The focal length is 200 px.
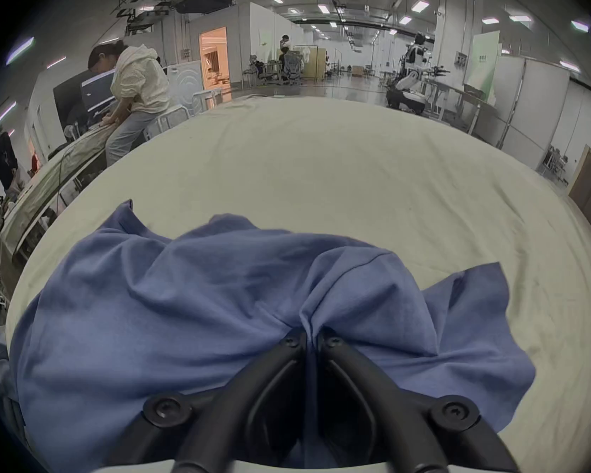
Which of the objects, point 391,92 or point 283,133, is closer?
point 283,133

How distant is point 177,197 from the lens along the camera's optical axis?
0.227m

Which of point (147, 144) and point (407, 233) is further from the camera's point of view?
point (147, 144)

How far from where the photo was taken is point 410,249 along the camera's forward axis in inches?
6.42

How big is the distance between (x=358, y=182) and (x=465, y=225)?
0.140 meters

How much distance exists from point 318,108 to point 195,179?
0.452m

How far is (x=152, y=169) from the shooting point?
30.2cm

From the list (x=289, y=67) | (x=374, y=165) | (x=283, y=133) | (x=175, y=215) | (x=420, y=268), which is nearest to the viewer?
(x=420, y=268)

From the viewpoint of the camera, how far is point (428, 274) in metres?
0.158

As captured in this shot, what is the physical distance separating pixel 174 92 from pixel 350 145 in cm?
226.6

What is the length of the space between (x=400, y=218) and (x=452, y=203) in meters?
0.098

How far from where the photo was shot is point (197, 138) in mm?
390

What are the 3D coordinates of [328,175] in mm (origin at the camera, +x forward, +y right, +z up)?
(239, 40, 76)

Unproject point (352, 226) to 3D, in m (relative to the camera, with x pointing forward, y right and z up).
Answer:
(0.176, 0.052, 0.009)

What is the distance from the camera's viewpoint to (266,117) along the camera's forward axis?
45.5 cm

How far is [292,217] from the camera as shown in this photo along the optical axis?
188 mm

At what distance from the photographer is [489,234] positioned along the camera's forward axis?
0.164 m
